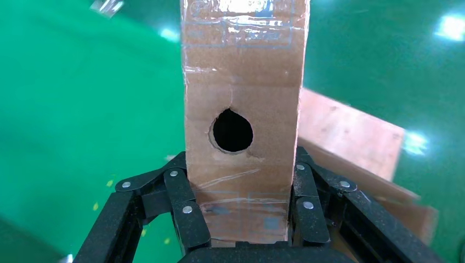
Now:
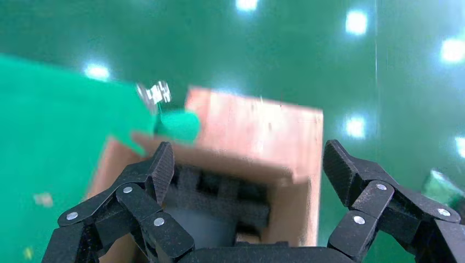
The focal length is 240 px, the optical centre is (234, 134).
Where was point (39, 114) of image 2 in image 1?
[168, 76]
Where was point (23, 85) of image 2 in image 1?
[159, 48]
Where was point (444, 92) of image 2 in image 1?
out of view
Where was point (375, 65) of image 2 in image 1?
out of view
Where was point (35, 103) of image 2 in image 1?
[166, 66]
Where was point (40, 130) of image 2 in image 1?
[168, 90]
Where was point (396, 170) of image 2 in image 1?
out of view
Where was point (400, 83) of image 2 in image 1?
out of view
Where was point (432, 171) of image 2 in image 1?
out of view
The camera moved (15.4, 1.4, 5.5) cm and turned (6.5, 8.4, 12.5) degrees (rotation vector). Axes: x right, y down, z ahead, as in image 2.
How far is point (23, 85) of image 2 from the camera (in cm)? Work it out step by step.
In image 1: (159, 48)
Lens distortion: small
With the camera's turn undone = (159, 48) rotated by (-6.5, -8.4, -12.5) degrees = (107, 96)
Shift in x = 107 - 23 = 84 px
Pixels from centre = 107 - 234 = -127 px
Depth = (focal length * move right - pixels from centre * move ahead) / shift = (240 * 15.4 - (-127) * 5.5) / 84 = (3696 - (-698.5)) / 84 = 4394.5 / 84 = 52.3 cm
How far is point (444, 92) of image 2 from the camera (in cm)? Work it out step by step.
In image 1: out of view, so can't triangulate
Estimated depth ≈ 61.3 cm
